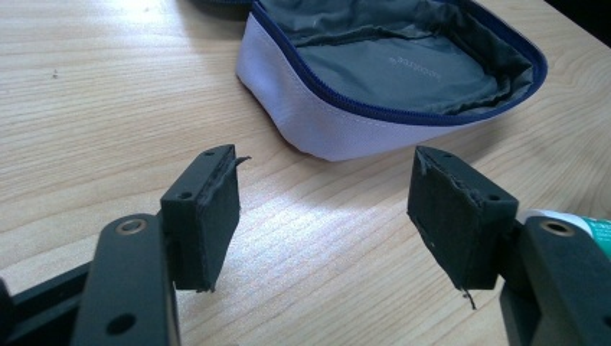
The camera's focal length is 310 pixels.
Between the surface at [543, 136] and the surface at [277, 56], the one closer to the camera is the surface at [277, 56].
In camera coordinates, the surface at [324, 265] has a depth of 14 cm.
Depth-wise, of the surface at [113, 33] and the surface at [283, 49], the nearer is the surface at [283, 49].
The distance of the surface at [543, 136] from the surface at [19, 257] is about 34 cm.
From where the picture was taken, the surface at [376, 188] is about 17 cm away.
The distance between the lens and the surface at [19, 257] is 11 cm.
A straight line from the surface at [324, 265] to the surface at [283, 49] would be 11 cm long.
